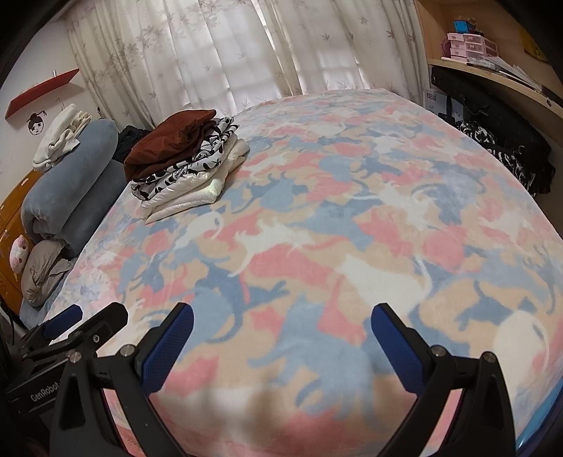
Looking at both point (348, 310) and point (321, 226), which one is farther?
point (321, 226)

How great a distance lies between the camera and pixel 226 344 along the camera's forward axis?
244mm

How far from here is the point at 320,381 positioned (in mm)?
189

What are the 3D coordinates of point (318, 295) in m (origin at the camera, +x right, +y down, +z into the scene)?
(0.047, 0.069, 0.271)

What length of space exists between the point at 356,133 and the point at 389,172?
9.71 inches

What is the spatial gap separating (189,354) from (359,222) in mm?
329

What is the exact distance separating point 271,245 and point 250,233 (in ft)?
0.190

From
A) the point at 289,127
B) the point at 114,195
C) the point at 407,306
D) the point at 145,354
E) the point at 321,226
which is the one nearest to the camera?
the point at 145,354

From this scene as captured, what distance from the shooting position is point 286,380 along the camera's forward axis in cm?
19.7

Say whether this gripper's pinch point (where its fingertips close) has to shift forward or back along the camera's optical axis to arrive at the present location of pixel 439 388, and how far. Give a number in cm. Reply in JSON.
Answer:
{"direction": "back", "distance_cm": 8.9}

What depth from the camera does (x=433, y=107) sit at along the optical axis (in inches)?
34.94

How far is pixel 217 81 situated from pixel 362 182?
1.316 meters

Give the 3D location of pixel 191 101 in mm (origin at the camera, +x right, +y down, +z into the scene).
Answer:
(-643, -1004, 1196)

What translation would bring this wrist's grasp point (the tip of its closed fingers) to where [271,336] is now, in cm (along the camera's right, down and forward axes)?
(-1.3, 7.7, 11.2)

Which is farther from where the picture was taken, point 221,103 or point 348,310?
point 221,103

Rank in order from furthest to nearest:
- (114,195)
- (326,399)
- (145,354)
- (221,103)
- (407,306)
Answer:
(221,103)
(114,195)
(407,306)
(326,399)
(145,354)

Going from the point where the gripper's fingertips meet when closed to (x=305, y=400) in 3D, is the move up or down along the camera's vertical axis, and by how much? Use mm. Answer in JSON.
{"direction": "down", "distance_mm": 125}

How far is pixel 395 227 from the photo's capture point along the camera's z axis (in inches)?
12.40

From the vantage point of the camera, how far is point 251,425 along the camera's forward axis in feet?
0.536

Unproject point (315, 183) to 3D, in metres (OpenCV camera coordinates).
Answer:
(0.072, -0.126, 0.450)

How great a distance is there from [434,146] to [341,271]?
1.558ft

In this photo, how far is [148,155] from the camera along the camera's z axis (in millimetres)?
440

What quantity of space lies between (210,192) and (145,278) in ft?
0.842

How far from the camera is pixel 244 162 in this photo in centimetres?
62.4

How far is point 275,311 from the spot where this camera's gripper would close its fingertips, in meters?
0.148

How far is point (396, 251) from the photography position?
0.284 metres

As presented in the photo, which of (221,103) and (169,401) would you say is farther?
(221,103)
